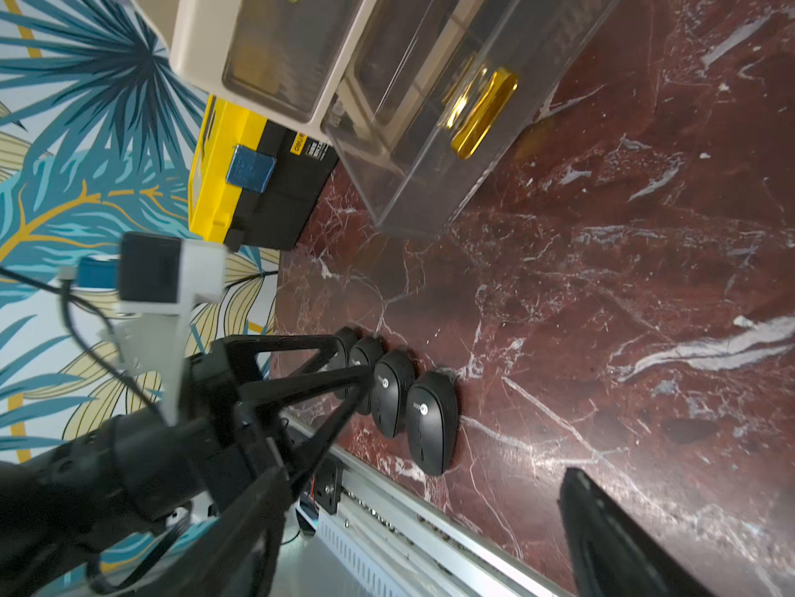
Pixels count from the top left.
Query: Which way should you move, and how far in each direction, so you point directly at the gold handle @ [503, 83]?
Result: Adjust 44 mm right and 102 mm up.
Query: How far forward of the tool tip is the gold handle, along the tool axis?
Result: 151 mm.
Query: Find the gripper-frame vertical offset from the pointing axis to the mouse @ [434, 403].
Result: Go 152 mm down.
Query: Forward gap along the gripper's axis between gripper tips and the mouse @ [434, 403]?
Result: About 191 mm.
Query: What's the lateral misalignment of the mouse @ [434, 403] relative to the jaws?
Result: Roughly 12 mm right for the mouse @ [434, 403].
